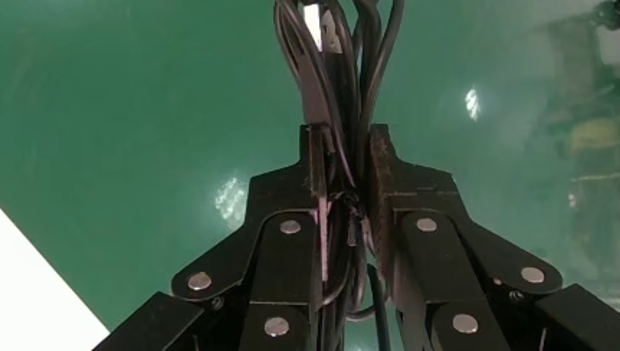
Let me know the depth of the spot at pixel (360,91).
157 mm
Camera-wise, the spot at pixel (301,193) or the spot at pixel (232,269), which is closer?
The spot at pixel (232,269)
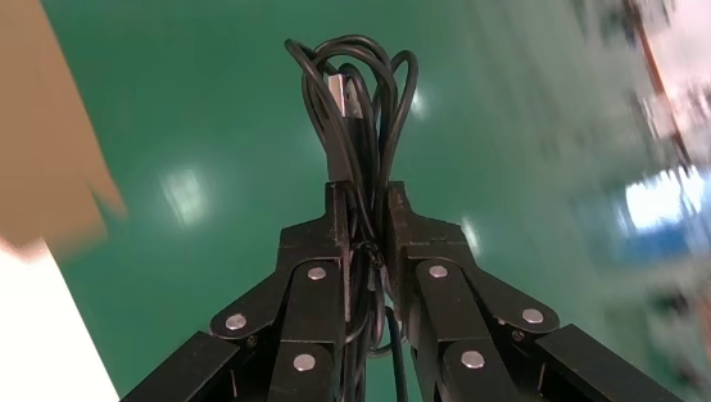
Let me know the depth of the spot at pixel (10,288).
379 mm
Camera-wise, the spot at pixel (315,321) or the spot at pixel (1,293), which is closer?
The spot at pixel (315,321)
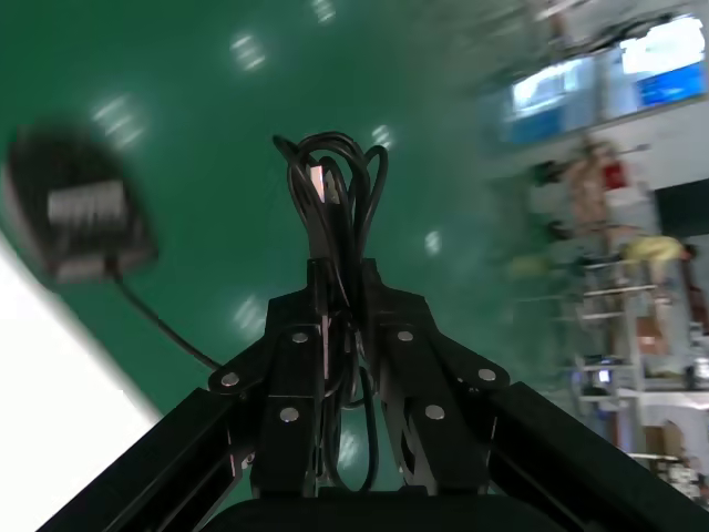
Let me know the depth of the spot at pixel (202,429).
86 mm
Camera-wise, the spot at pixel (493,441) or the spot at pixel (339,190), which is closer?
The spot at pixel (493,441)
